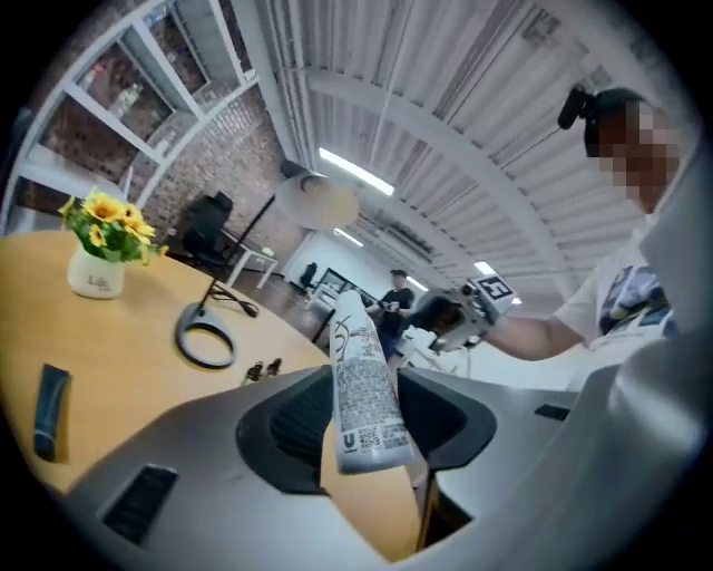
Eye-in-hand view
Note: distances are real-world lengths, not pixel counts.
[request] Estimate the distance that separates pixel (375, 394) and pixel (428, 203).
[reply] 3.294 m
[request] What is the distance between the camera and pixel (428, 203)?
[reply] 2.778 m
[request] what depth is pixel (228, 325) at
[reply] 0.409 m
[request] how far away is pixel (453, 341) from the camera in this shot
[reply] 0.196 m
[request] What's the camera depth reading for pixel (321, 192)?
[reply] 0.312 m
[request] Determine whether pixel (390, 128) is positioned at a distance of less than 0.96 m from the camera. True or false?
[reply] false
